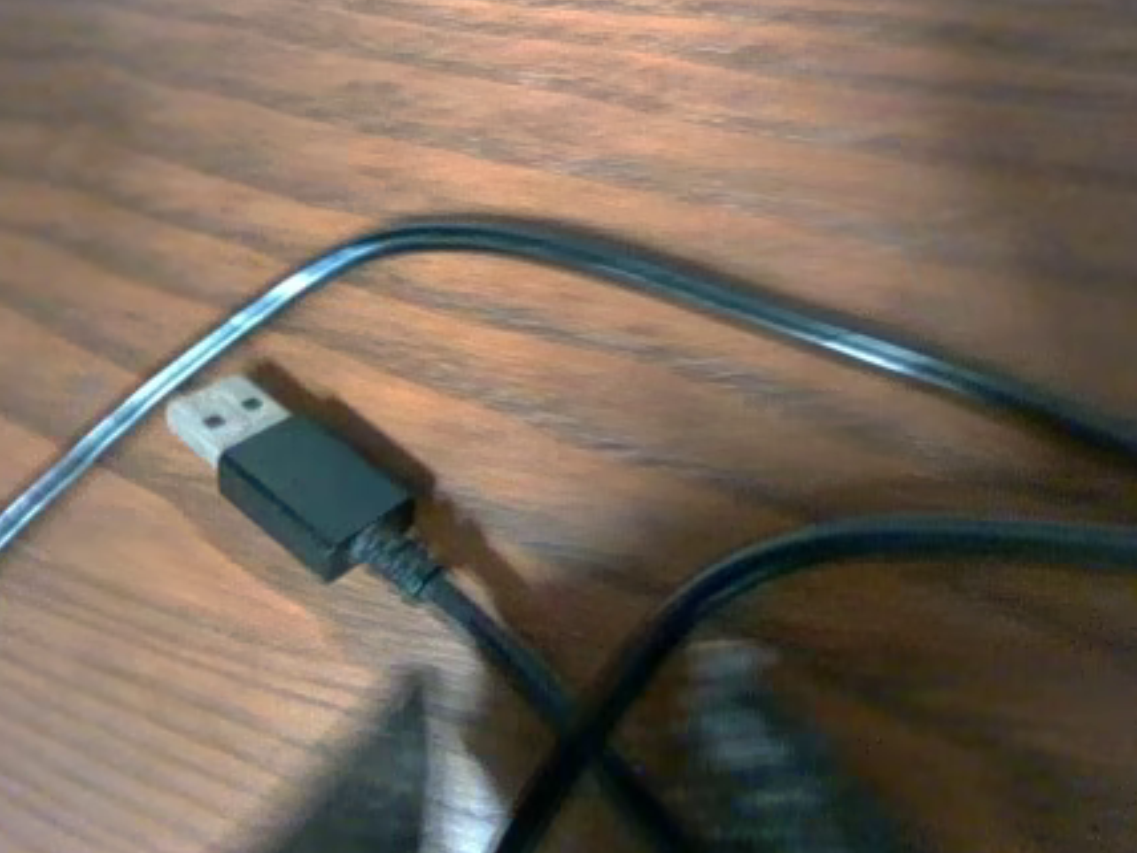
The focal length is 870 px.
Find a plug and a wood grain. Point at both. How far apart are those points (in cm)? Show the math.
Plug: at (298, 476), depth ≈ 10.5 cm
Wood grain: at (1058, 166), depth ≈ 9.7 cm
Difference across the image ≈ 9.5 cm
Depth difference = 10.5 − 9.7 = 0.8 cm
Distance = √(difference across the image² + depth difference²) = √(9.5² + 0.8²) = 9.5 cm
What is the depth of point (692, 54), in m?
0.113
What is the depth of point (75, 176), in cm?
14.3
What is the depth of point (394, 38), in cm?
12.8
